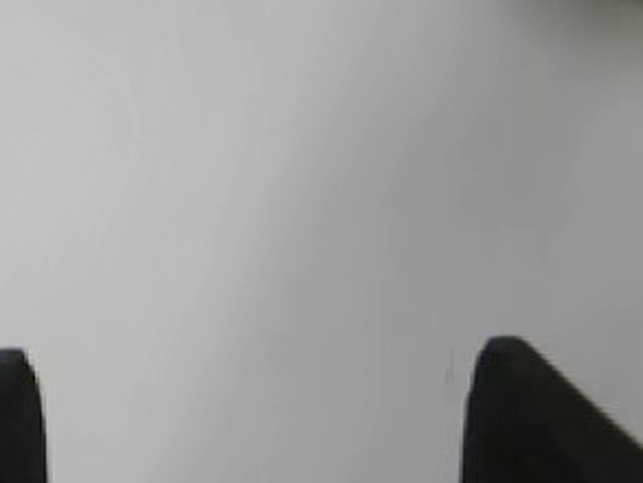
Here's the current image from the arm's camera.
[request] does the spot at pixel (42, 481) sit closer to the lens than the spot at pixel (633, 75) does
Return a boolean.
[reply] true
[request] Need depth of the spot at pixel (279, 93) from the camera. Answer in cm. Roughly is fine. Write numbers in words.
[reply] thirty-four centimetres
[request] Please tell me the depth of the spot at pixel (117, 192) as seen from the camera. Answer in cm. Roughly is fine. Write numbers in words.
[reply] thirty-four centimetres
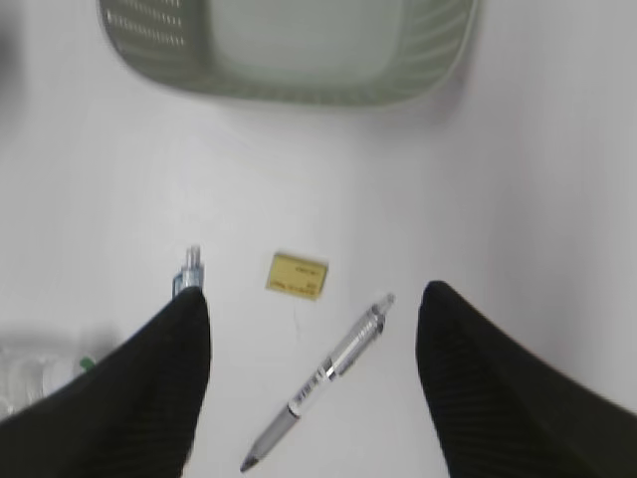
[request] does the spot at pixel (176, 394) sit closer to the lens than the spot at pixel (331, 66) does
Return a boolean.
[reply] true
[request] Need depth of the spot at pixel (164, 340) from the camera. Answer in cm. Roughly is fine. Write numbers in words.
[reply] nine centimetres
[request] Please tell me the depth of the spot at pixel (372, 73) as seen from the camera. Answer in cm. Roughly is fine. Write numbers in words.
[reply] twenty-eight centimetres
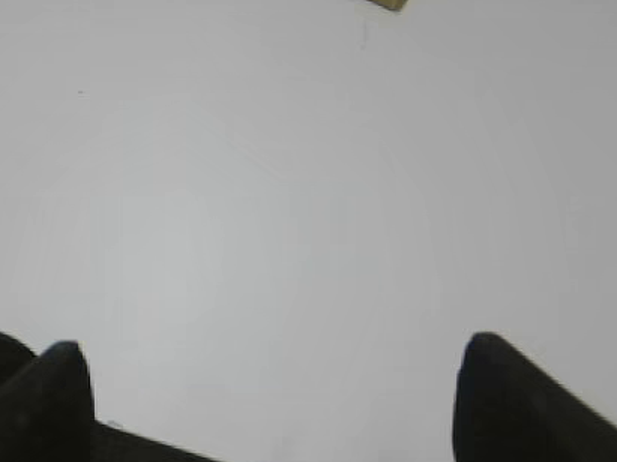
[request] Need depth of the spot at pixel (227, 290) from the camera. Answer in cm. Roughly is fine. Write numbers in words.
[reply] thirty-three centimetres
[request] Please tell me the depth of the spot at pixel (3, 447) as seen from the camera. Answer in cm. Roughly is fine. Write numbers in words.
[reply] eight centimetres
